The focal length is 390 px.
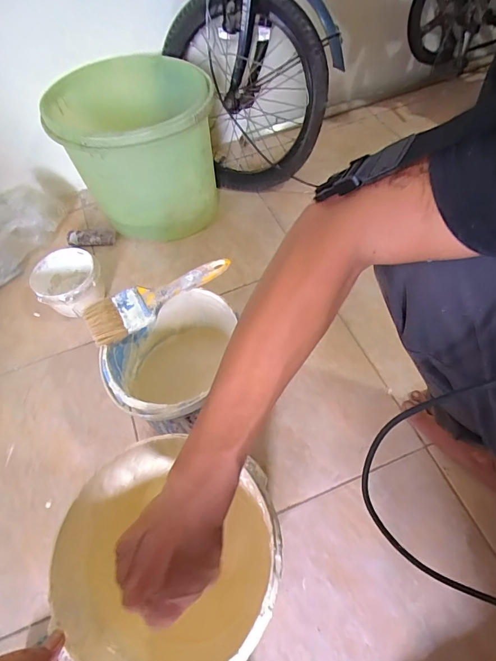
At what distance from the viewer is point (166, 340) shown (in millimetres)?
599

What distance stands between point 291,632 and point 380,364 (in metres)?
0.387

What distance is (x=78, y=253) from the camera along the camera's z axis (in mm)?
708

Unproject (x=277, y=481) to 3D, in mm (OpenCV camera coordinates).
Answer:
(42, 215, 553)

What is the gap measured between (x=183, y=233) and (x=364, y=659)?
72.0 cm

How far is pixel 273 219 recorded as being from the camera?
0.817 metres

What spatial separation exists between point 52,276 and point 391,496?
674 mm

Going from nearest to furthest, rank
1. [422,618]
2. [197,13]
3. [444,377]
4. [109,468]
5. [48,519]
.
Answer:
1. [444,377]
2. [109,468]
3. [422,618]
4. [48,519]
5. [197,13]

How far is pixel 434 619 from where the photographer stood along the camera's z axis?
44.9 cm

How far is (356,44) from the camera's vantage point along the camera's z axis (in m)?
0.844

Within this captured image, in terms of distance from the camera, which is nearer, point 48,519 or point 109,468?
point 109,468

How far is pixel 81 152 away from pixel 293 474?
0.601 meters

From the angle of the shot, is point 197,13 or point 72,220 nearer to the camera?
point 197,13

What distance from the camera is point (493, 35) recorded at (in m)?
0.869

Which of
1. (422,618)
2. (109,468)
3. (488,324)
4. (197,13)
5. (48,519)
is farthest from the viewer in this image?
(197,13)

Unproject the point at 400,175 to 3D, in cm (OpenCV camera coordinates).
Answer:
(9.7, -9.8, 24.4)

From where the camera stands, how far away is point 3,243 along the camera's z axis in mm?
763

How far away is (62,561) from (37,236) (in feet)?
2.144

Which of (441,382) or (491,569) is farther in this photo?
(491,569)

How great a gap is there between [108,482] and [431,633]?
1.326ft

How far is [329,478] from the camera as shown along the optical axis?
54.1 centimetres

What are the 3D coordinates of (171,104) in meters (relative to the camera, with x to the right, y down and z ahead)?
(-0.151, -0.448, 0.765)

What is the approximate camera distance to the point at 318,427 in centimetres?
57.7
